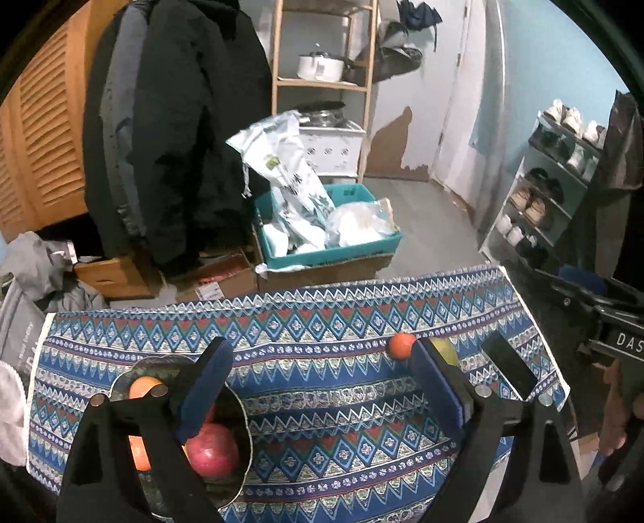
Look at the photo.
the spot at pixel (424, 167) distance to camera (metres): 1.734
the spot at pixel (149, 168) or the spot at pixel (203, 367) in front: spot at pixel (203, 367)
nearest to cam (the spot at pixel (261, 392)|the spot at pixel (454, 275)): spot at pixel (261, 392)
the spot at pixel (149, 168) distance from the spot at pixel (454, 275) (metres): 0.685
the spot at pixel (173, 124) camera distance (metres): 0.371
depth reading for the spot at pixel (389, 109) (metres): 1.345
